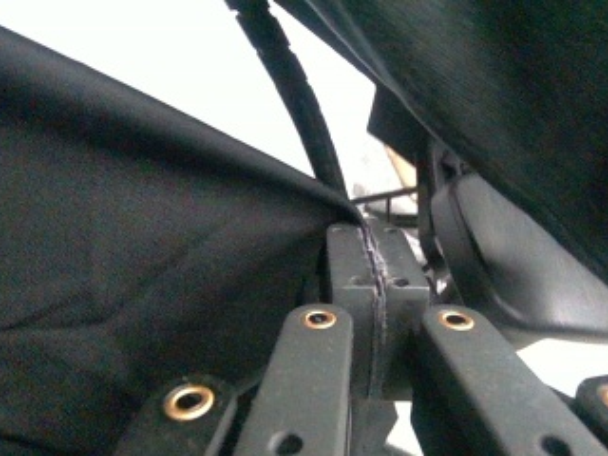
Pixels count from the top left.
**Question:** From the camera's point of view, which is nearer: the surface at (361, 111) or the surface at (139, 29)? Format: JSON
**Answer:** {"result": "surface at (139, 29)"}

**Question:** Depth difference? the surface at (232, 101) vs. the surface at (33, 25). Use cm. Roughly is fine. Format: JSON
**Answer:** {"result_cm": 5}

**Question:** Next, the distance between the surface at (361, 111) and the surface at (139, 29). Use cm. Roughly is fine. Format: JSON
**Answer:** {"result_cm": 15}

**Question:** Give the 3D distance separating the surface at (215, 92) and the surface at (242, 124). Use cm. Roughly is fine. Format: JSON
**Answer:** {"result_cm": 2}

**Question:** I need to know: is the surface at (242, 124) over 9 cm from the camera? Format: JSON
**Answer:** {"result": true}

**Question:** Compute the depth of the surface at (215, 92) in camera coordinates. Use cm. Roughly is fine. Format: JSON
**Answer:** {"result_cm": 20}

